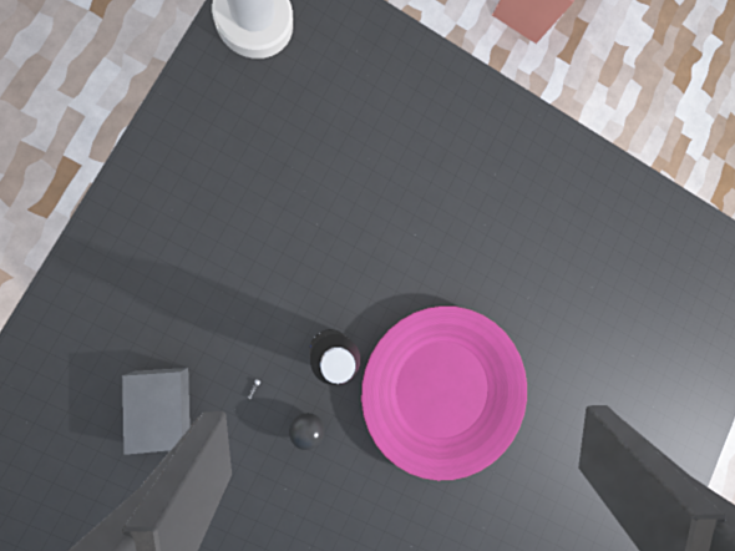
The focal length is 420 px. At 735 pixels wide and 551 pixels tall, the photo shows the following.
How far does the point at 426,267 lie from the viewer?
0.526m

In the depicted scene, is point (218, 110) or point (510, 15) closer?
point (218, 110)

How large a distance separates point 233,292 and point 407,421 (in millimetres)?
259

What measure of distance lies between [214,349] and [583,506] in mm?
505

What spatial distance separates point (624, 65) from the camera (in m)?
1.555

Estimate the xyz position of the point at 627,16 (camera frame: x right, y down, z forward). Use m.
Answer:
(0.961, -0.956, 1.569)

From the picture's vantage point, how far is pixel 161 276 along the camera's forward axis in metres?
0.481

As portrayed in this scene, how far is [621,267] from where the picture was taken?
1.854ft

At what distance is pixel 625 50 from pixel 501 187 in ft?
4.801

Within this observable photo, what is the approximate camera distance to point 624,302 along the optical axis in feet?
1.846

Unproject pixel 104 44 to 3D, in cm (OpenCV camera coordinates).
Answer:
(-79.5, -69.6, 129.9)

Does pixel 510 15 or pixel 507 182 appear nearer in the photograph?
pixel 507 182

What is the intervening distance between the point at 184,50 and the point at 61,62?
1105 millimetres

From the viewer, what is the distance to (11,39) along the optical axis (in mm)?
1263

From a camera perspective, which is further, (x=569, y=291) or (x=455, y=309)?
(x=569, y=291)

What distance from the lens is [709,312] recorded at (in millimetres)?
581

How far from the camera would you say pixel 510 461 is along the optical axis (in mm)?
526

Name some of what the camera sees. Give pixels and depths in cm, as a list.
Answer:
- block (155, 409): 44.3 cm
- bottle (333, 357): 37.4 cm
- plate (444, 393): 51.5 cm
